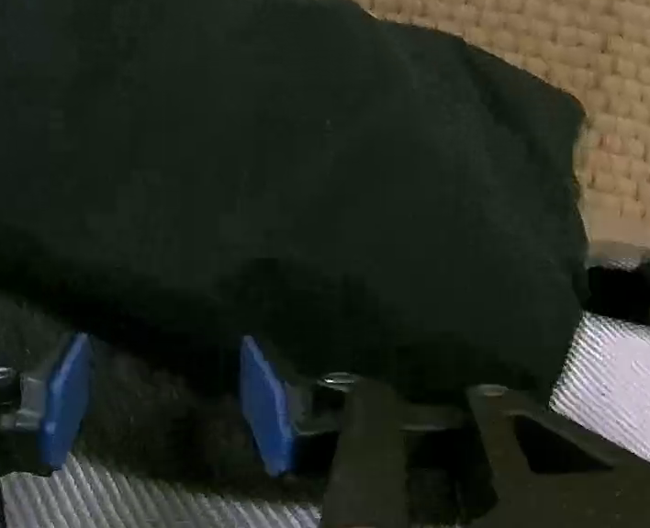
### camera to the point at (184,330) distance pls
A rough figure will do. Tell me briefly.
Seen from the camera, the point at (184,330) lies at a depth of 6 inches.

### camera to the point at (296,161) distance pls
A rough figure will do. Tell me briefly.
Seen from the camera, the point at (296,161) lies at a depth of 7 inches.

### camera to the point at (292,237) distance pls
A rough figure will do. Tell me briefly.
Seen from the camera, the point at (292,237) lies at a depth of 6 inches.

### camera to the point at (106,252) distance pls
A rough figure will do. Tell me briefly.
Seen from the camera, the point at (106,252) lies at a depth of 6 inches.

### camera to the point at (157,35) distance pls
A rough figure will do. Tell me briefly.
Seen from the camera, the point at (157,35) lies at a depth of 7 inches.

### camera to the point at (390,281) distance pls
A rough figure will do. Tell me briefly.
Seen from the camera, the point at (390,281) lies at a depth of 6 inches.

